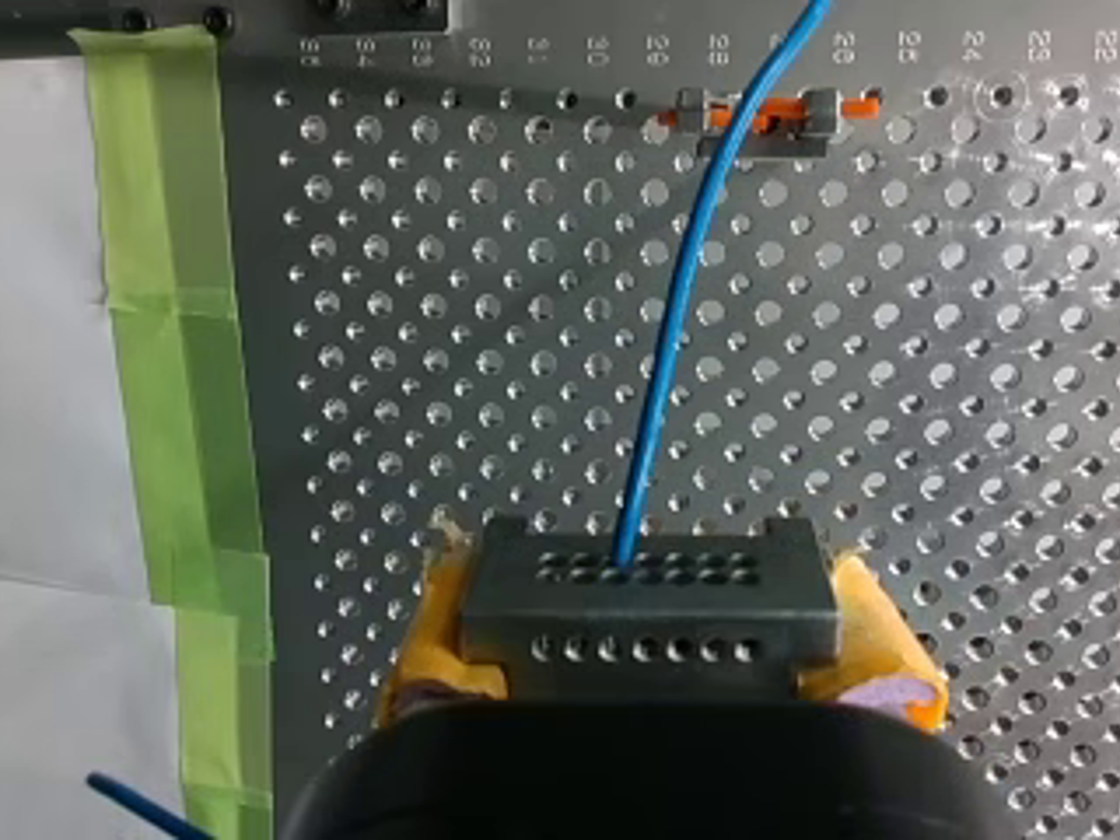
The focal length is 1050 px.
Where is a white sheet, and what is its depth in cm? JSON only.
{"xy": [12, 505], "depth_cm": 42.6}
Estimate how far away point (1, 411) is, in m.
0.415
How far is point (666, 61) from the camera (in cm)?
34.7
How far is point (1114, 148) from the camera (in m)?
0.335
